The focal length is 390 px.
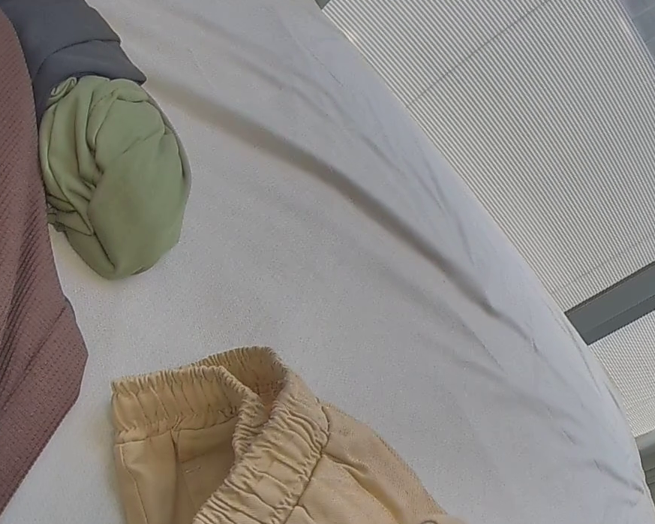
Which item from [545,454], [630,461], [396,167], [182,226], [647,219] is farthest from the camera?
[647,219]

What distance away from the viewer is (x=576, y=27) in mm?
907

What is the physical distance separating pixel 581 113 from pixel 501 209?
0.397 m

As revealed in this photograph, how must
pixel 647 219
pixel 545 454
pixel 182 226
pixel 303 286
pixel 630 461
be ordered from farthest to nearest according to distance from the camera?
pixel 647 219
pixel 630 461
pixel 545 454
pixel 303 286
pixel 182 226

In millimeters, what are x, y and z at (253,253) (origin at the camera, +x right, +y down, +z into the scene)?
(-56, -7, 311)

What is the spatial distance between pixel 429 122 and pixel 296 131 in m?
0.808

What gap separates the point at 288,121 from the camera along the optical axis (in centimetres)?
47.1

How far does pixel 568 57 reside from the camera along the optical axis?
94.8 cm

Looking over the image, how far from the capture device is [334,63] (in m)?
0.751

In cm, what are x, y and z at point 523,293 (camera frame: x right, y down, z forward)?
(43.7, 6.1, 80.4)

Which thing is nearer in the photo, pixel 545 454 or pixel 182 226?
pixel 182 226

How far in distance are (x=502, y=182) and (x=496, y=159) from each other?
0.249 ft

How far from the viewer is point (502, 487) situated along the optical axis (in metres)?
0.325

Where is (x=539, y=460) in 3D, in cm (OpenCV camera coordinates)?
(27.0, 25.8, 40.9)

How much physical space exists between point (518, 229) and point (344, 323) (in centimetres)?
108.3

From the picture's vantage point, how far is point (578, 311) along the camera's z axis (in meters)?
1.236

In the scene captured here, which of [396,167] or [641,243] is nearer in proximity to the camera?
[396,167]

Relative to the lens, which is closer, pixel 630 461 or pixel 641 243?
pixel 630 461

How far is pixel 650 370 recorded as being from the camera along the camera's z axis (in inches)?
44.55

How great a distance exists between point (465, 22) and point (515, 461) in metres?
1.132

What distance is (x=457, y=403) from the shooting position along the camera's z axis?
1.207ft

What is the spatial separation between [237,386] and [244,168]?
0.242 metres

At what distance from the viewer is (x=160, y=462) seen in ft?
0.517
